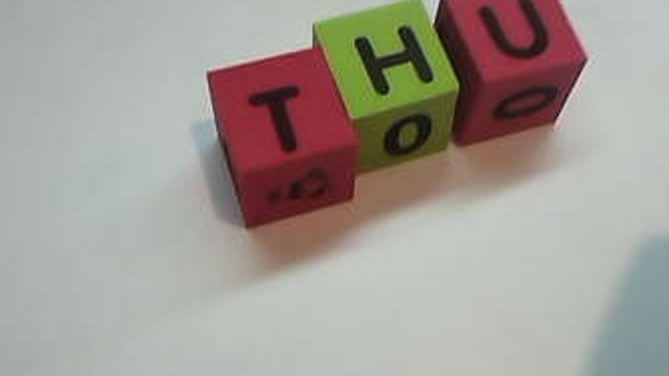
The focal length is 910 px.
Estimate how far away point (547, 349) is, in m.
0.386
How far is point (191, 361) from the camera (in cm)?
37.3
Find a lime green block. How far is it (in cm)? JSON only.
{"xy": [391, 71], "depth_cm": 38.3}
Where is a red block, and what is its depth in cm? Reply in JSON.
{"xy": [517, 53], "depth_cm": 39.0}
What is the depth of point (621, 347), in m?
0.389
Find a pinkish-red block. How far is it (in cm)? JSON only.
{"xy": [289, 141], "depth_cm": 36.5}
